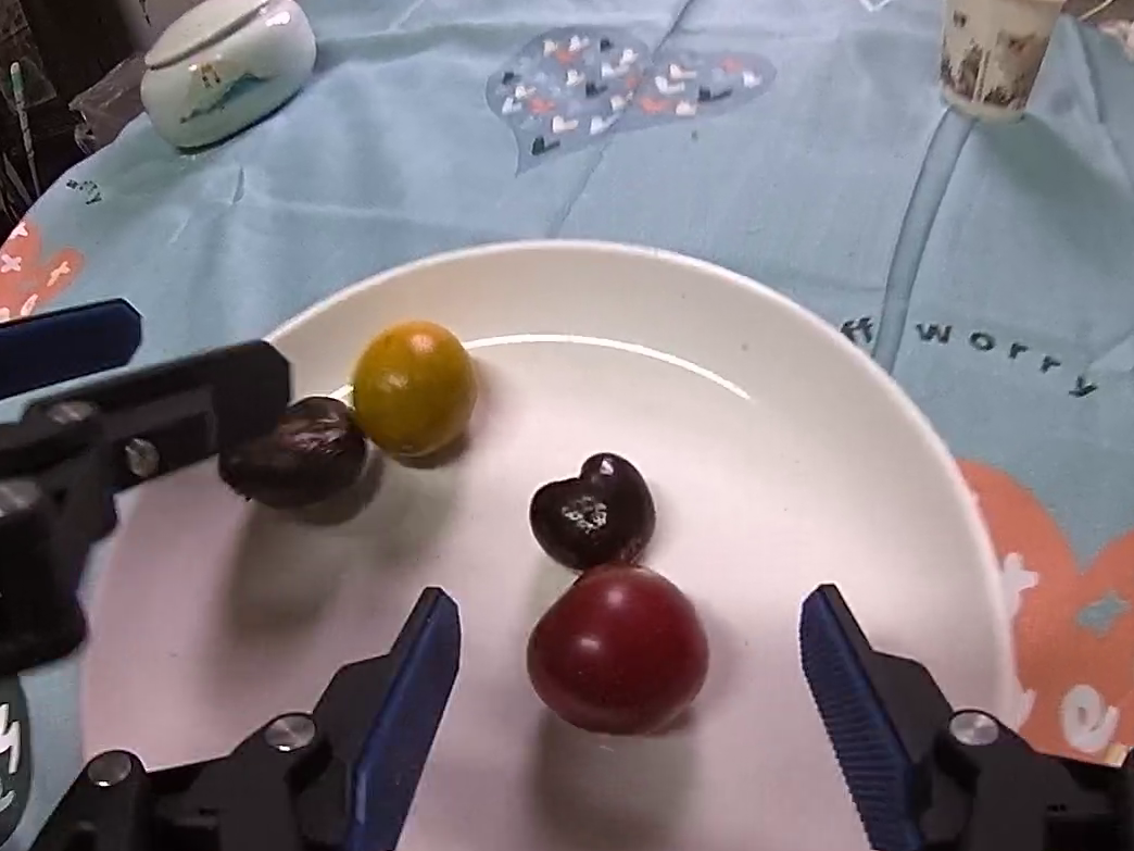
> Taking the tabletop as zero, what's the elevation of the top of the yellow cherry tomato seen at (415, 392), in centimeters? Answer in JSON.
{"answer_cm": 4.6}
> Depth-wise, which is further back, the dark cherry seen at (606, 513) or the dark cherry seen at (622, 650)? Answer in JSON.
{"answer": "dark cherry seen at (606, 513)"}
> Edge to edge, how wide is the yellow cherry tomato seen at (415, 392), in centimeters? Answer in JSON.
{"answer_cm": 3.9}
